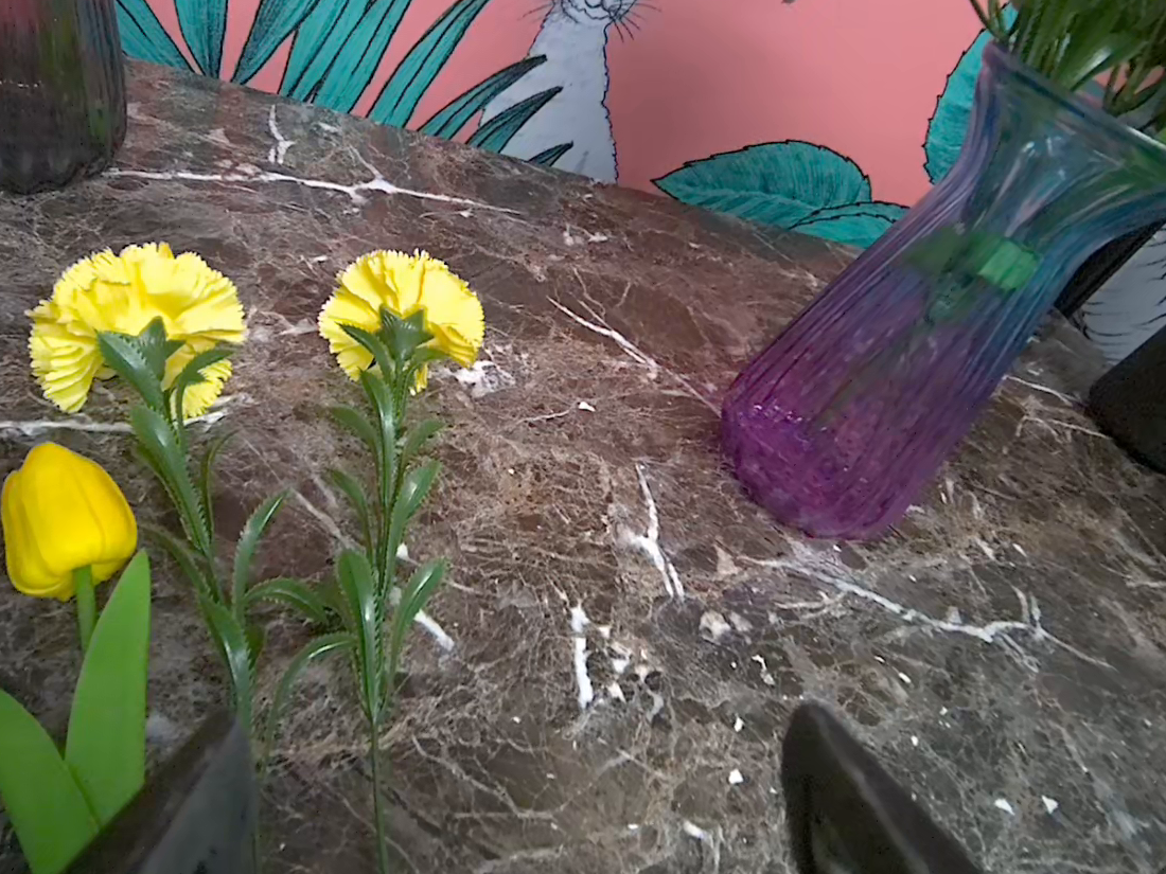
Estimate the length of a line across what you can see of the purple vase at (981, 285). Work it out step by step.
True span ≈ 20.9 cm
Opposite edges: (797, 527), (1110, 117)
Apparent span = √((1110 - 797)² + (527 - 117)²) = 516 px
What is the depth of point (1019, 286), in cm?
29.8
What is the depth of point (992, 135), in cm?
28.0
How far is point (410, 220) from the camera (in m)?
0.455
